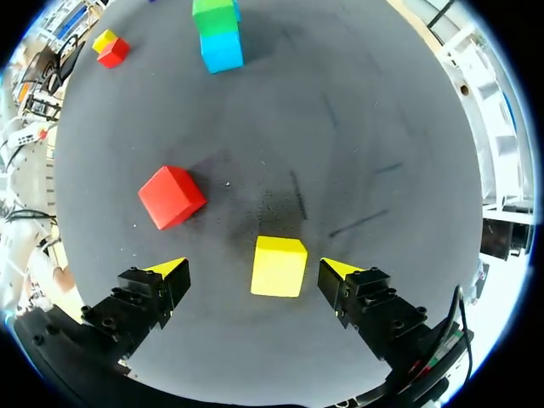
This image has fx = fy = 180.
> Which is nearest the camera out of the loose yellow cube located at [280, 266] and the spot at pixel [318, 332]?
the loose yellow cube located at [280, 266]
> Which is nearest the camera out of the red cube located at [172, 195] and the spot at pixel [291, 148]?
the red cube located at [172, 195]
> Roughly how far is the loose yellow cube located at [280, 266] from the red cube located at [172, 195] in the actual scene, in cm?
approximately 7 centimetres
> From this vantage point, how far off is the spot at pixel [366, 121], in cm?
approximately 12 centimetres
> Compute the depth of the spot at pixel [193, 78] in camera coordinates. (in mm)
approximately 125 millimetres
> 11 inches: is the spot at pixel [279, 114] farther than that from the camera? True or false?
false
